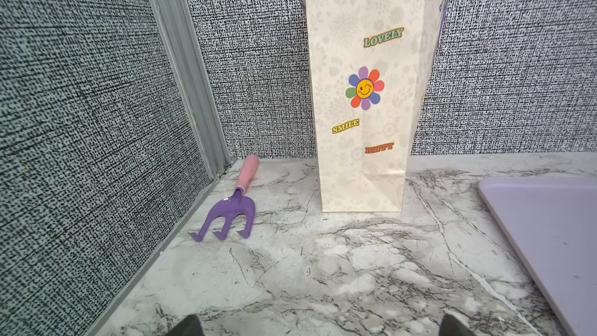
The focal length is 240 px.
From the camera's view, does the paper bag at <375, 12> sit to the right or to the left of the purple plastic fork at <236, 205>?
Right
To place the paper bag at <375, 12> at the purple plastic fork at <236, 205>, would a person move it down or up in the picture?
Down
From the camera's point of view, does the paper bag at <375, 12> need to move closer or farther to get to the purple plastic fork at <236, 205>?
Farther
